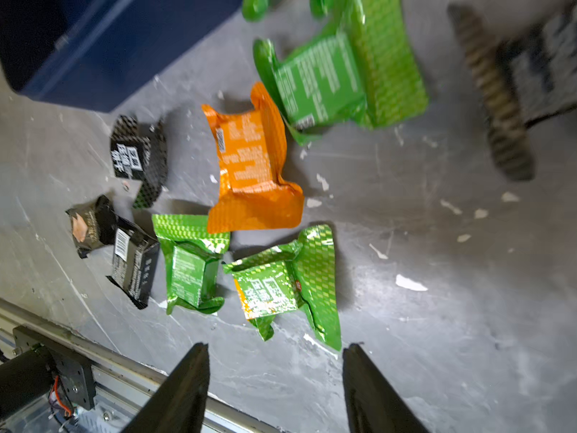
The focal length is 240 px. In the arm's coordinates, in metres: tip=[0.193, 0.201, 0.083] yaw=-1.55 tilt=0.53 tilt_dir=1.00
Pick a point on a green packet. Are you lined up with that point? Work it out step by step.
Green packet: at (286, 285)
Going straight down, the gripper lands at: (315, 289)
Offset right in the picture: about -0.018 m
Offset up in the picture: about -0.001 m
Picture right, in the arm's axes = (cos(yaw), sin(yaw)) = (cos(-1.55), sin(-1.55)) = (0.021, -1.000)
Picture up, in the arm's axes = (-sin(yaw), cos(yaw)) = (1.000, 0.021)
Move = offset right * picture right + offset up * picture up = -0.018 * (0.021, -1.000) + (-0.001) * (1.000, 0.021) = (-0.001, 0.018) m
Goal = tip + move = (0.193, 0.201) + (-0.001, 0.018) = (0.192, 0.219) m
Length of the move = sqrt((-0.001)^2 + 0.018^2) = 0.018 m
Lined up (within 0.02 m)? 0.018 < 0.02, so yes
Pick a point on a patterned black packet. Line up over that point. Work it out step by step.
Patterned black packet: at (135, 157)
Going straight down, the gripper lands at: (315, 289)
Offset right in the picture: about -0.145 m
Offset up in the picture: about 0.076 m
Picture right, in the arm's axes = (cos(yaw), sin(yaw)) = (cos(-1.55), sin(-1.55)) = (0.021, -1.000)
Picture up, in the arm's axes = (-sin(yaw), cos(yaw)) = (1.000, 0.021)
Move = offset right * picture right + offset up * picture up = -0.145 * (0.021, -1.000) + 0.076 * (1.000, 0.021) = (0.073, 0.147) m
Goal = tip + move = (0.193, 0.201) + (0.073, 0.147) = (0.266, 0.348) m
Length of the move = sqrt(0.073^2 + 0.147^2) = 0.164 m
Lined up before the move (within 0.02 m)? 0.164 >= 0.02, so no
